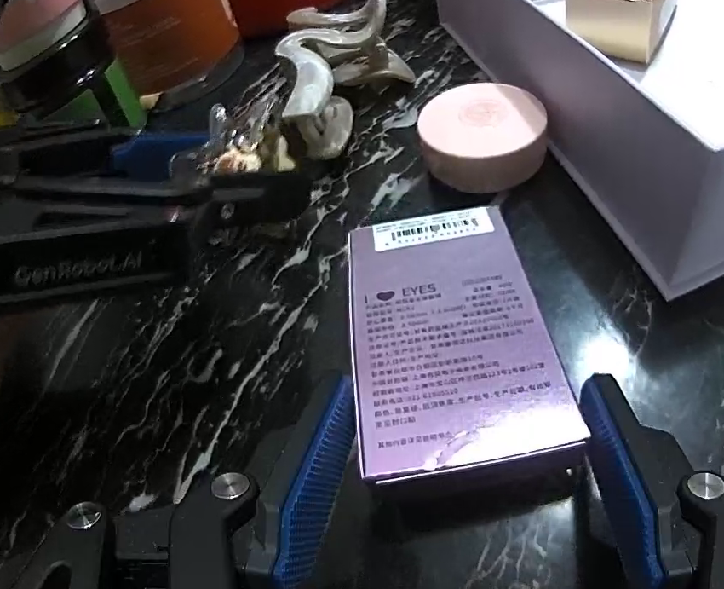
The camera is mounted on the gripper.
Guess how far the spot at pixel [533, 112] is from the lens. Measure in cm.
Roughly 18.0 centimetres from the viewpoint.
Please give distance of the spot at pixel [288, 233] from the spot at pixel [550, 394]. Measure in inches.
It's about 4.9 inches.
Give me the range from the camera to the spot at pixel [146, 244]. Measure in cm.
I'd estimate 12.1 centimetres.
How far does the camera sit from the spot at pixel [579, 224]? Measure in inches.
Roughly 6.7 inches from the viewpoint.
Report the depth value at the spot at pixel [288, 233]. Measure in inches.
Roughly 8.0 inches from the viewpoint.
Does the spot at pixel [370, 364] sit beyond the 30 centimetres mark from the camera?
nope
